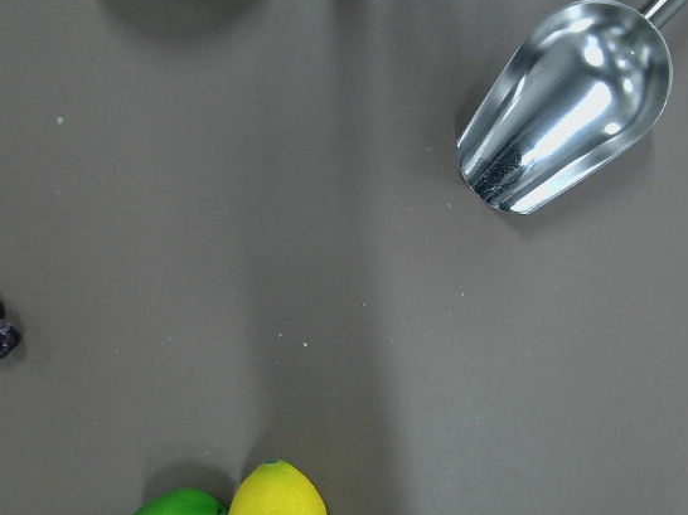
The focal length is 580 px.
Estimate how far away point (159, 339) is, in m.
0.425
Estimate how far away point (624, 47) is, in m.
0.372
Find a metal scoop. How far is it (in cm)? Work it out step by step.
Location: (581, 91)
Edges: (549, 15), (659, 113)
Size in pixels = √((659 - 549)² + (113 - 15)²) = 147 px
Real size ≈ 9.4 cm
Depth = focal length × real size / size in pixels = 580 × 9.4 / 147 = 37.1 cm
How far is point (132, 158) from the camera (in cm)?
42.7
